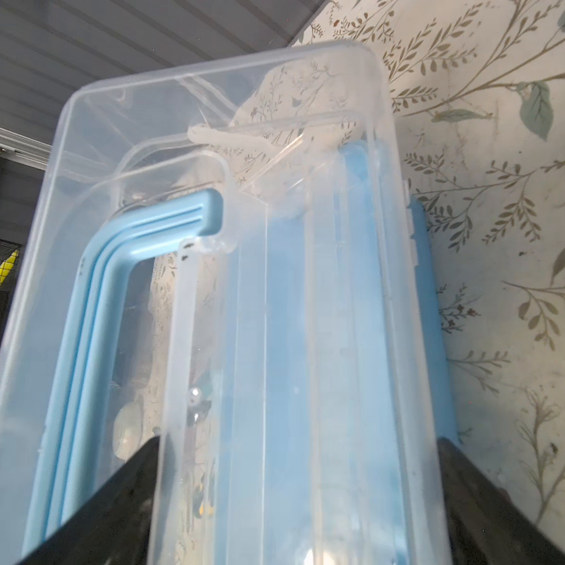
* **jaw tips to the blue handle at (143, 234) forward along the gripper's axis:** 5.6 centimeters.
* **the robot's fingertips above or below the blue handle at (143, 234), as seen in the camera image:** Below.
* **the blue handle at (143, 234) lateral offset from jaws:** 6.0 centimeters left.
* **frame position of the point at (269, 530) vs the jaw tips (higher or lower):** Lower.
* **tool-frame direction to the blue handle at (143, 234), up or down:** Up.
